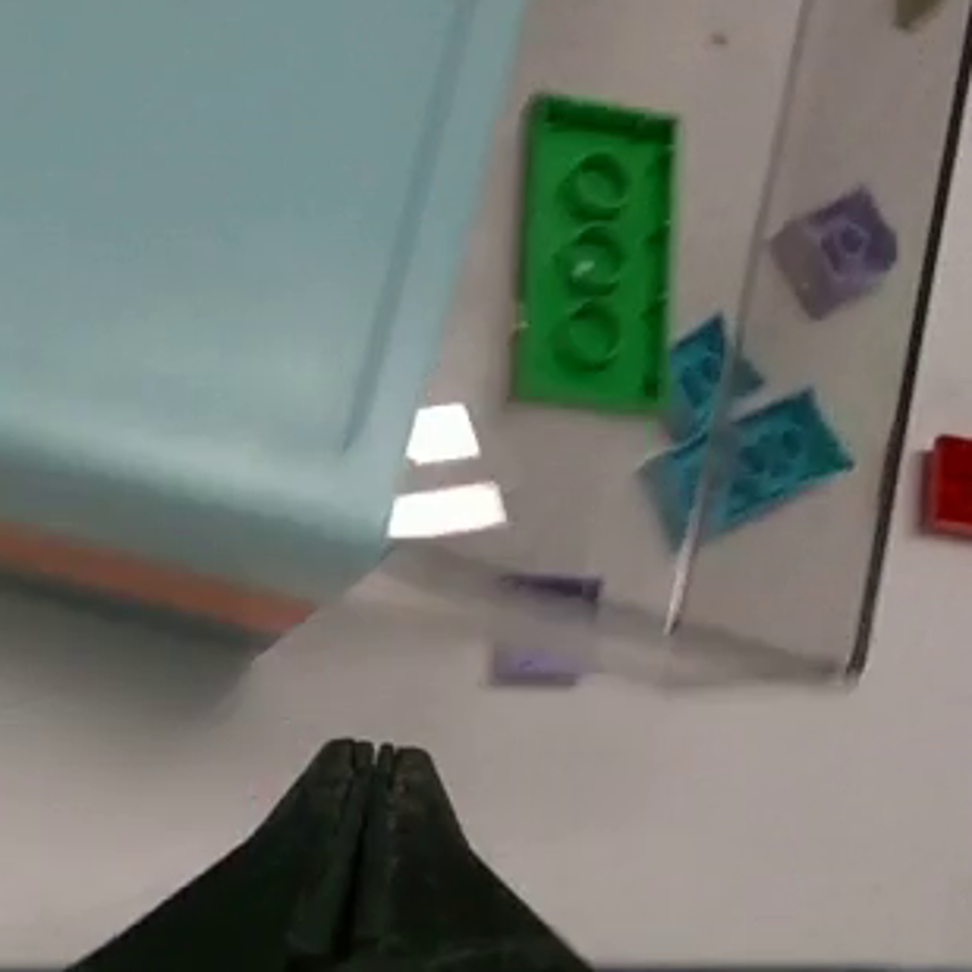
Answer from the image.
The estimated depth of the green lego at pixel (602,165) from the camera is 254 mm.
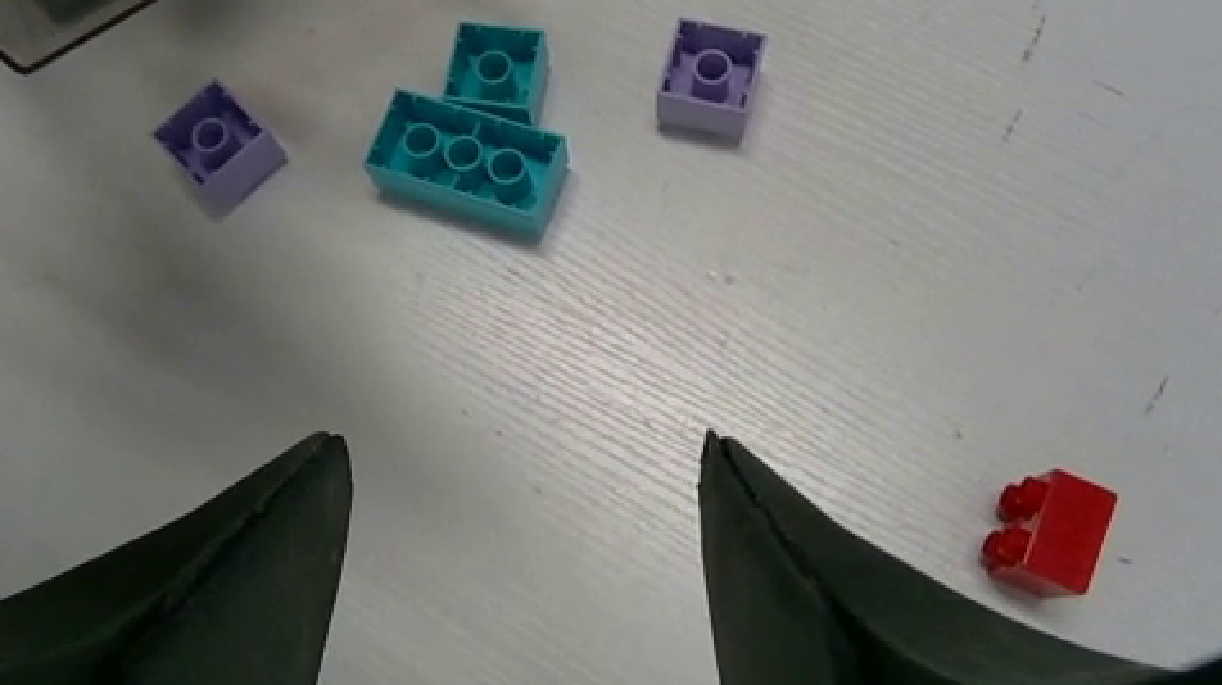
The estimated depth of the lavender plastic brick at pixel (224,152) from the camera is 357 mm.
